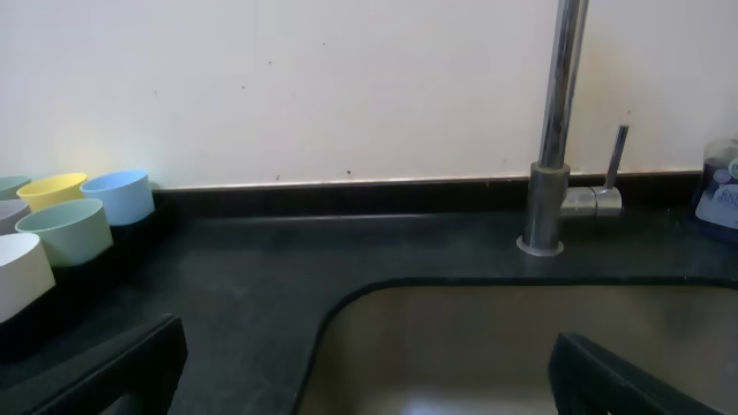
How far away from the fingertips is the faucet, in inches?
13.4 inches
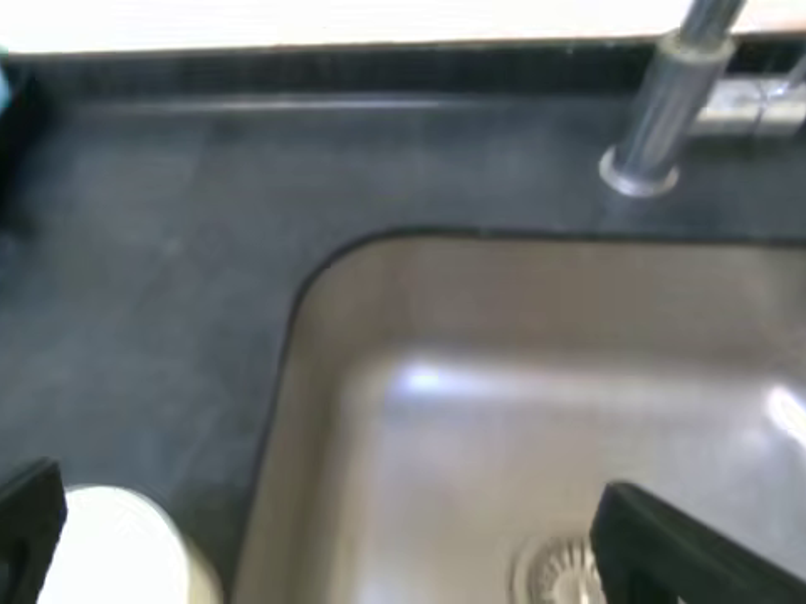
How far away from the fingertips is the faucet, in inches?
13.2 inches
